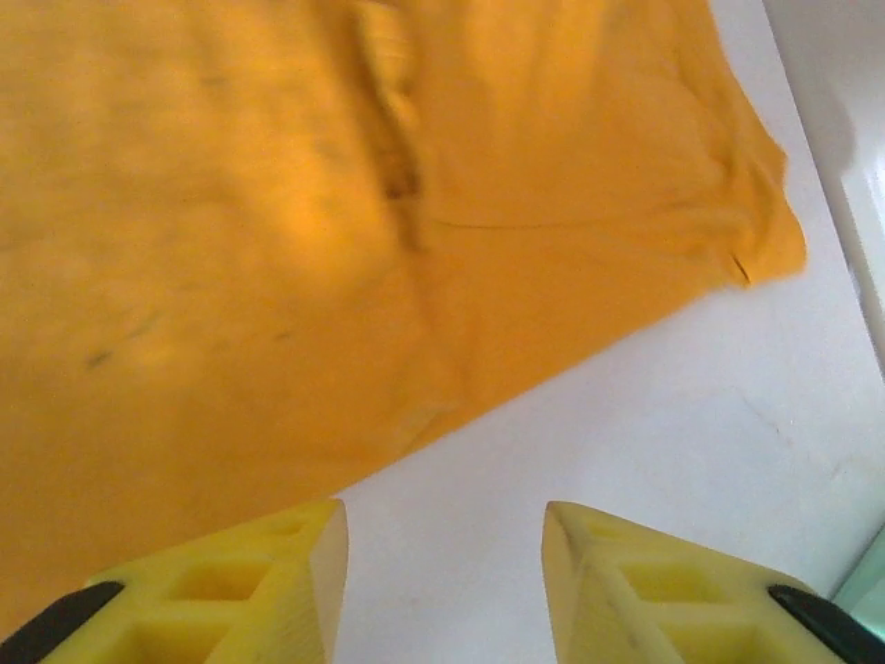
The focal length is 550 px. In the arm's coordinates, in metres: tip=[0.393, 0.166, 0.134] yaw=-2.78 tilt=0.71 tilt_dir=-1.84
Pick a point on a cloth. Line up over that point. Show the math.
Cloth: at (345, 208)
Where the gripper would land: (305, 450)
Offset right in the image ≈ 0.011 m
Offset up in the image ≈ 0.089 m
Image right, in the arm's axes = (cos(yaw), sin(yaw)) = (cos(-2.78), sin(-2.78)) = (-0.935, -0.354)
Image up, in the arm's axes = (-sin(yaw), cos(yaw)) = (0.354, -0.935)
Move = offset right * image right + offset up * image up = 0.011 * (-0.935, -0.354) + 0.089 * (0.354, -0.935) = (0.021, -0.087) m
Goal = tip + move = (0.393, 0.166) + (0.021, -0.087) = (0.414, 0.079) m
Length of the move = sqrt(0.021^2 + (-0.087)^2) = 0.089 m
Lined up already (within 0.02 m)? 0.089 >= 0.02, so no
